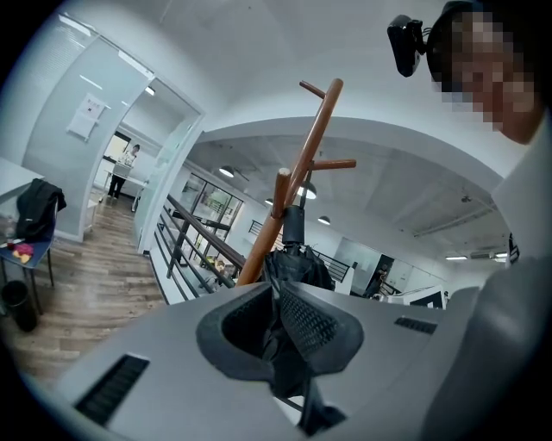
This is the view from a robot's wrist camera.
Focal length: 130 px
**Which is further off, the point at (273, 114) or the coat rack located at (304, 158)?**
It's the point at (273, 114).

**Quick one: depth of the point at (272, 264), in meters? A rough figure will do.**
0.17 meters or so.

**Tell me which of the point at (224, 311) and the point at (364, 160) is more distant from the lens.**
The point at (364, 160) is the farther one.

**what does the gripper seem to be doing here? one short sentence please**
it seems to be handling a folded black umbrella at a wooden coat rack, either hanging it up or taking it off.

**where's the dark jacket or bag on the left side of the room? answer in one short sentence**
it's draped on the chair at the left.

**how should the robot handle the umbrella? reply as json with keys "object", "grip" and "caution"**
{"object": "umbrella", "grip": "hold it gently but firmly around the folded part", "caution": "move slowly so the fabric doesn't snag and the stand doesn't tip"}

